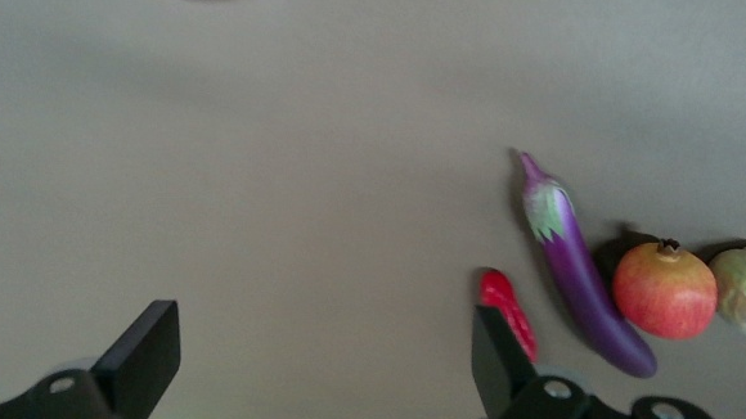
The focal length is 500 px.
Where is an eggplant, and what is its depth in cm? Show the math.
Location: (579, 261)
Edges: (554, 281), (592, 260)
Apparent size = √((592 − 554)² + (281 − 260)²) = 43 px
True size ≈ 3.8 cm
Depth = focal length × true size ÷ apparent size = 500 × 3.8 ÷ 43 = 44.2 cm
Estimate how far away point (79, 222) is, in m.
0.492
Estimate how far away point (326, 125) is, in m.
0.445
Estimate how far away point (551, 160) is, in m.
0.439
